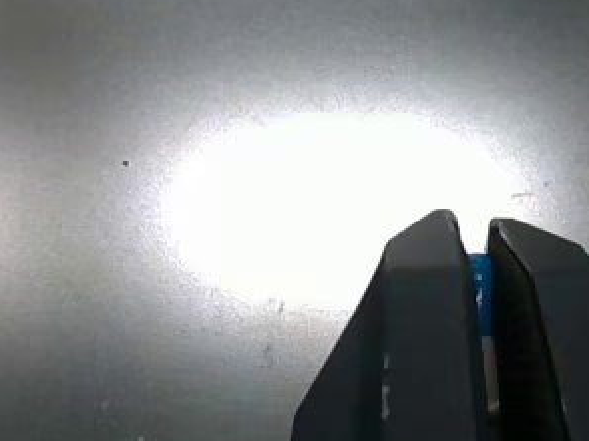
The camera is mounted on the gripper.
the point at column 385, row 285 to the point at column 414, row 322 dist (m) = 0.008
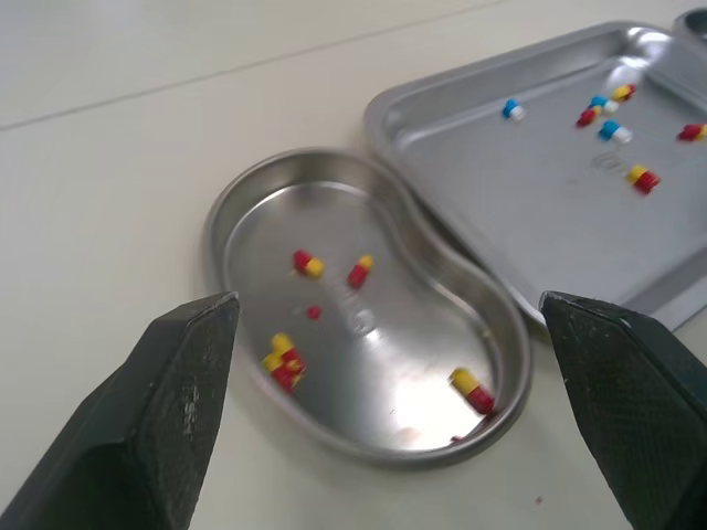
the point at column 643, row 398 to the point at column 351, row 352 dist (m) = 0.138
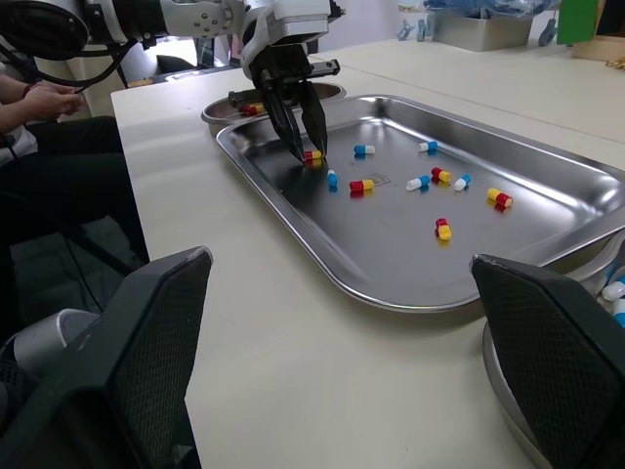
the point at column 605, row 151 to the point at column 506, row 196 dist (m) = 0.140
